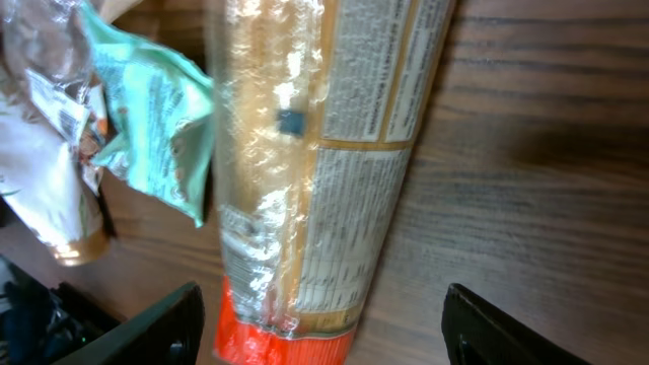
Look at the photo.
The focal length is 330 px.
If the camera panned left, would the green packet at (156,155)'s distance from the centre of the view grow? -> no
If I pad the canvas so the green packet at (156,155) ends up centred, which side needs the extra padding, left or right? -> left
